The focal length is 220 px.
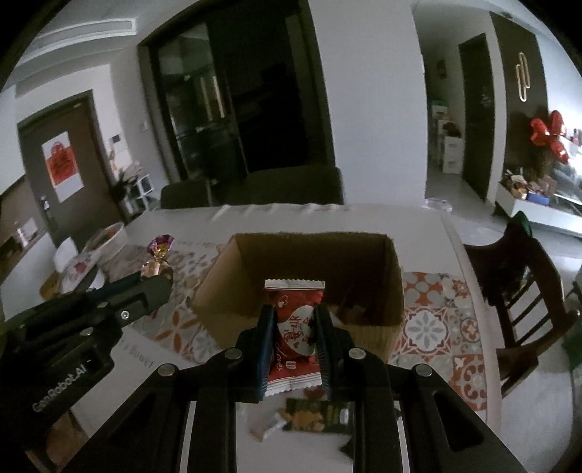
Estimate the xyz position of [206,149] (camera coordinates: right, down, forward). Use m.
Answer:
(-0.752, -0.860, 1.665)

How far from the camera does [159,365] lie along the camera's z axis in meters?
0.320

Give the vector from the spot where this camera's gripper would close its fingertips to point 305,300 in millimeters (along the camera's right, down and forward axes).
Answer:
(5, -10, -10)

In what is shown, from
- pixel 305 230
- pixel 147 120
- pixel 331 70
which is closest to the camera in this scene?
pixel 305 230

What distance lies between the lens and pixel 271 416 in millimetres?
243

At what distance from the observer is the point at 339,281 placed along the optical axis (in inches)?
13.36

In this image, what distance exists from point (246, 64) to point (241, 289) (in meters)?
1.625

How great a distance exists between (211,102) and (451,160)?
3202mm

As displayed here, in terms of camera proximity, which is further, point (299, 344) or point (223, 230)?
point (223, 230)

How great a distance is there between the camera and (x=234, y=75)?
1222mm

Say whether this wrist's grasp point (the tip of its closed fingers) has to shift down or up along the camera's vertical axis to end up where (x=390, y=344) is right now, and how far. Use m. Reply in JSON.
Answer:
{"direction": "down", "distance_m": 0.053}

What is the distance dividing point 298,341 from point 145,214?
126.9cm

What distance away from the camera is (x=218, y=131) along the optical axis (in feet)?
5.044

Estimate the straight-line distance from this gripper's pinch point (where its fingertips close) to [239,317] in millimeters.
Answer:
103

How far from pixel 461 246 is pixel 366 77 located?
1.080 metres

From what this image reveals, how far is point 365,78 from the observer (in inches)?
36.88

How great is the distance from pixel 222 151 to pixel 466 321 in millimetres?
1870

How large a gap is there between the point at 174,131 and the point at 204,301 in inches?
78.67

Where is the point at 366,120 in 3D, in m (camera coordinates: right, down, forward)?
(0.414, -0.760, 1.100)

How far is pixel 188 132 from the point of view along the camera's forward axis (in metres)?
1.590

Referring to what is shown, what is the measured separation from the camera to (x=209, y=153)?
168.3 centimetres

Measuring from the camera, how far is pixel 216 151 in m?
1.654

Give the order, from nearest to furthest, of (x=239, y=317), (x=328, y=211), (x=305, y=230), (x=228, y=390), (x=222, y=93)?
(x=228, y=390) → (x=239, y=317) → (x=305, y=230) → (x=328, y=211) → (x=222, y=93)

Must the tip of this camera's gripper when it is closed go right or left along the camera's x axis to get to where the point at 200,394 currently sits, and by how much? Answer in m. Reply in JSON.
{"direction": "left", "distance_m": 0.031}

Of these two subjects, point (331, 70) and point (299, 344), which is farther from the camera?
point (331, 70)

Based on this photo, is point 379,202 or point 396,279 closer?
point 396,279

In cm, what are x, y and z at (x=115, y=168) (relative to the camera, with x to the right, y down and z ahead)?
(-183.9, -84.1, 162.9)
